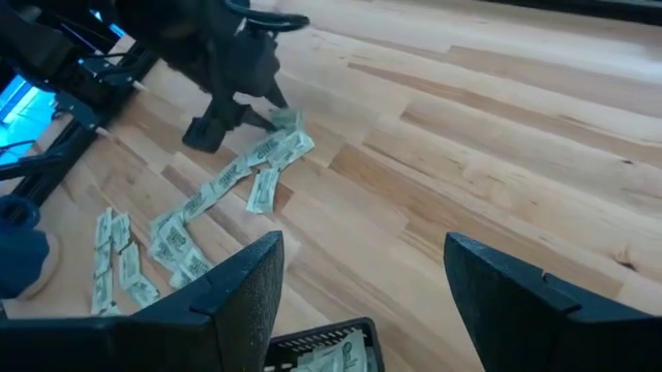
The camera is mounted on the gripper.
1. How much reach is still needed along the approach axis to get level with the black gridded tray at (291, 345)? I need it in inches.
Looking down the gripper's axis, the fingertips are behind the black gridded tray at (291, 345) by 5.2 inches.
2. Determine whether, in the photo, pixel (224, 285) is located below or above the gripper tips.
Pixel (224, 285) appears below the gripper tips in the photo.
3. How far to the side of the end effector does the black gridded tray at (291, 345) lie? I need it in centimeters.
Measured sideways from the fingers, the position of the black gridded tray at (291, 345) is 5.2 centimeters left.
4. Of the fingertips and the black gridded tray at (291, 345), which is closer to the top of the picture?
The fingertips are nearer the top of the picture than the black gridded tray at (291, 345).
